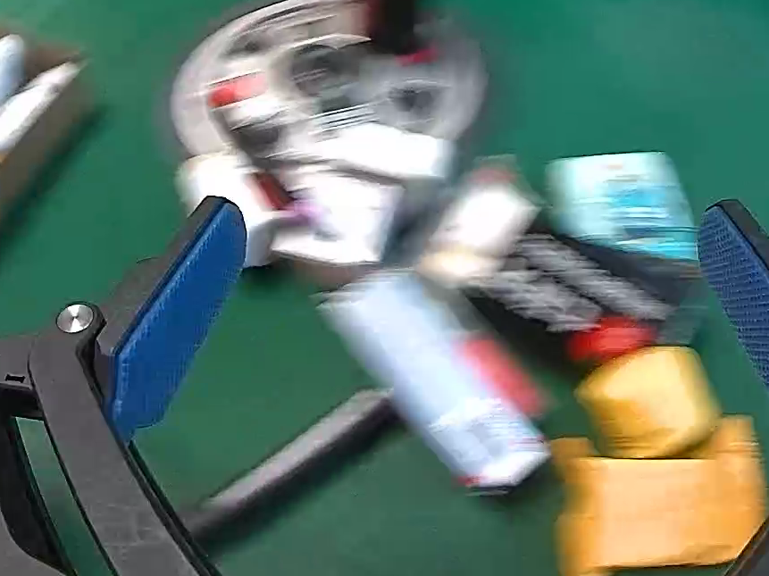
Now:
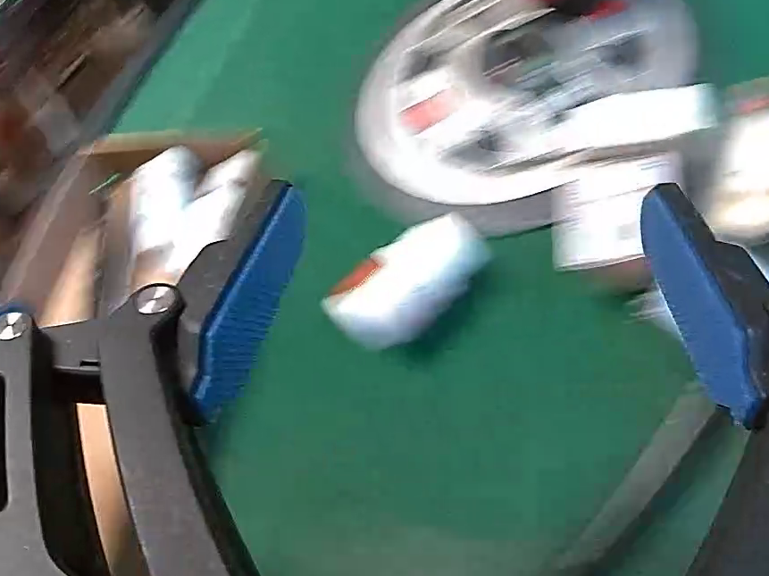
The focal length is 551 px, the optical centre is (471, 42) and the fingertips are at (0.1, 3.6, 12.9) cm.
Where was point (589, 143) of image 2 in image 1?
[340, 157]
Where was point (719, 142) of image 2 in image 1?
[453, 198]
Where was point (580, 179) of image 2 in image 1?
[321, 185]
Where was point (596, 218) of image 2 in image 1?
[323, 222]
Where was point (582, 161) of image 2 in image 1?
[331, 170]
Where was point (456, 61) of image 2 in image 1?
[274, 56]
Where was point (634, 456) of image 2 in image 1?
[296, 433]
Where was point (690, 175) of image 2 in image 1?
[420, 215]
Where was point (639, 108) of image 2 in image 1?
[390, 142]
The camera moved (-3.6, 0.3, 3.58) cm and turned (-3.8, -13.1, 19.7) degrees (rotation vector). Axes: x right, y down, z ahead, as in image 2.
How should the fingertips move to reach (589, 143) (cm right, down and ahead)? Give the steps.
Match in image 1: (340, 157)
Lens distortion: too large to triangulate
Depth by eye ~ 21.7 cm
Right of the camera ~ 4.8 cm
Down from the camera ~ 4.1 cm
From the fingertips = (right, down, depth) - fingertips = (4.8, 4.1, 21.7) - (0.1, 3.6, 12.9) = (4.7, 0.5, 8.8) cm
Between the fingers? no
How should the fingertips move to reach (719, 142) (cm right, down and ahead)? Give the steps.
Match in image 1: (453, 198)
Lens distortion: too large to triangulate
Depth by eye ~ 21.4 cm
Right of the camera ~ 10.5 cm
Down from the camera ~ 4.3 cm
From the fingertips = (right, down, depth) - fingertips = (10.5, 4.3, 21.4) - (0.1, 3.6, 12.9) = (10.4, 0.7, 8.5) cm
Between the fingers? no
